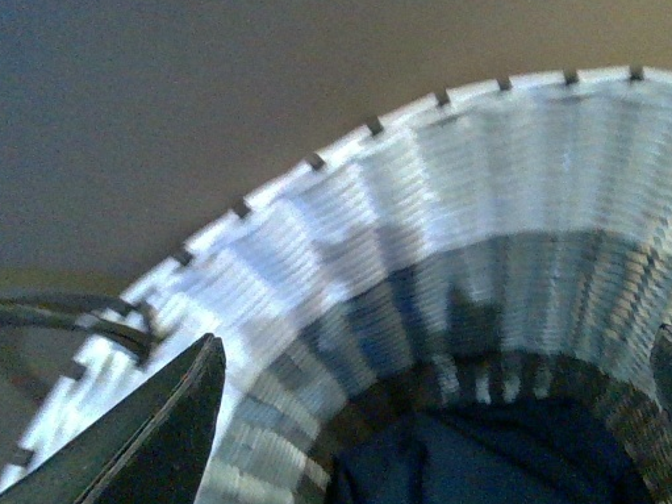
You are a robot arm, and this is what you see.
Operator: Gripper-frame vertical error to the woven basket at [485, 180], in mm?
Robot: Down by 64 millimeters.
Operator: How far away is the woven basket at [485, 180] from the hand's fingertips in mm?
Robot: 226 millimeters.
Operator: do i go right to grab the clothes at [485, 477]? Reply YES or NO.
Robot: YES.
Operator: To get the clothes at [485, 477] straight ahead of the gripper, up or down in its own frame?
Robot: Down.
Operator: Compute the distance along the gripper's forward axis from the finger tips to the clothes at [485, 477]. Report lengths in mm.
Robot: 200 millimeters.
